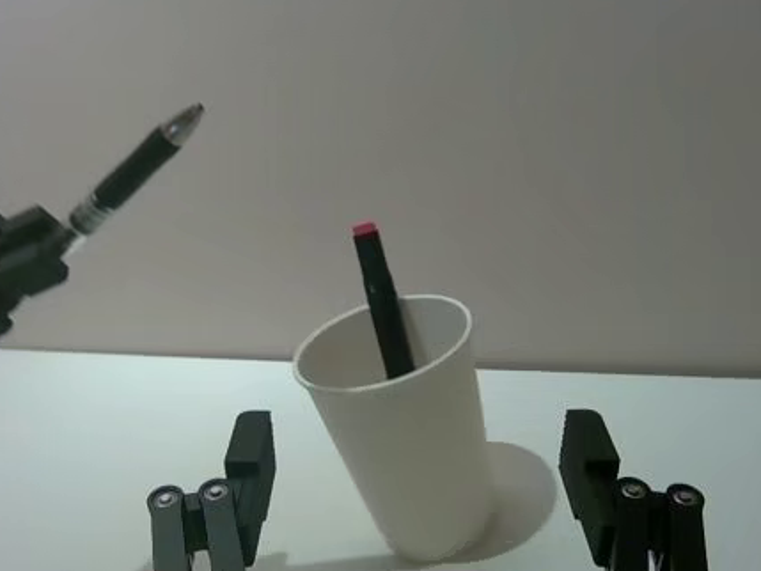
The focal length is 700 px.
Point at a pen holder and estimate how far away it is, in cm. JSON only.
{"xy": [408, 435], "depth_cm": 30.7}
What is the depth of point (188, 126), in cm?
24.4
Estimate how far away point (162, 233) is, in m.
0.61
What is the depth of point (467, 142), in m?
0.43
